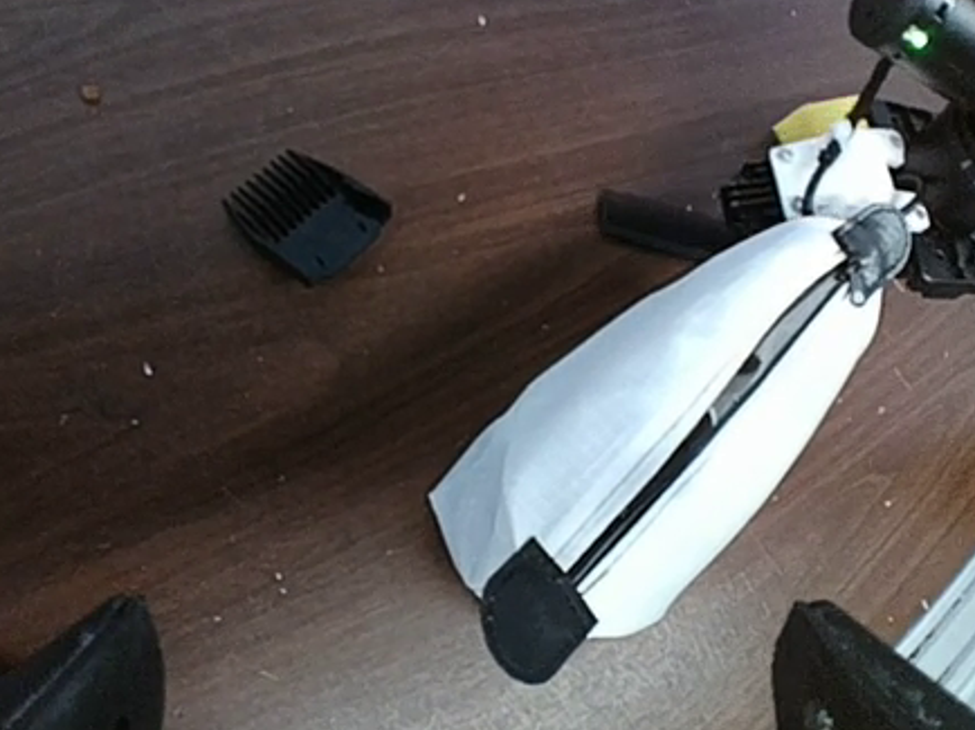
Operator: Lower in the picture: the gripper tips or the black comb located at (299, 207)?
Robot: the gripper tips
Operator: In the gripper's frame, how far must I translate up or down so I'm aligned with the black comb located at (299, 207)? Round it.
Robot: down by 1 inch
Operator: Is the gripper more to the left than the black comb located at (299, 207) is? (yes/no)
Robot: no
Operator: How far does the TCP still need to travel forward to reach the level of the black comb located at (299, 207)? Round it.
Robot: around 9 inches
